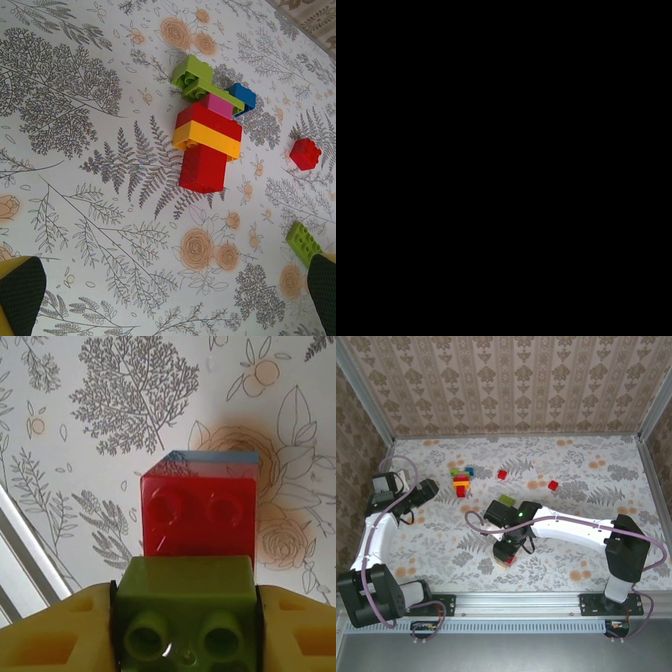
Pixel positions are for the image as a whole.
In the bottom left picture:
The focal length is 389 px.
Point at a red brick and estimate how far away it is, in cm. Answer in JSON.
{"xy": [199, 515], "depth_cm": 10.1}
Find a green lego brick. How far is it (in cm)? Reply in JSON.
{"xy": [185, 619], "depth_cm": 8.2}
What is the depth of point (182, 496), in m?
0.10
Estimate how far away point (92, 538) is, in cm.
20.2
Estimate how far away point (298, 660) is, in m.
0.06
